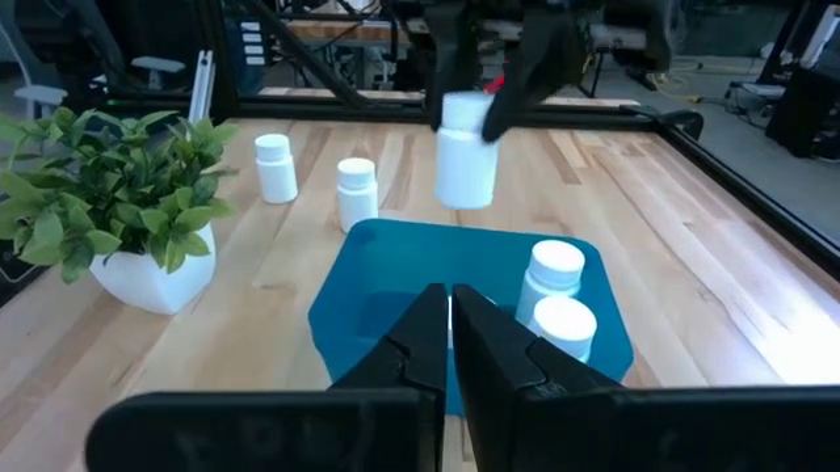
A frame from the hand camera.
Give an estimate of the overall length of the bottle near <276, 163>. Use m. Probably 0.076 metres.
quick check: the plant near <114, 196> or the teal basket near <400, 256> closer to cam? The plant is nearer.
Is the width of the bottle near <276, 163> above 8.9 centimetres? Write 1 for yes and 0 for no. 0
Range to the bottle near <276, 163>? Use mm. The bottle near <276, 163> sits about 461 millimetres away.
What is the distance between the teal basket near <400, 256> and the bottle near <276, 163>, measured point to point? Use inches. Just about 8.0 inches.
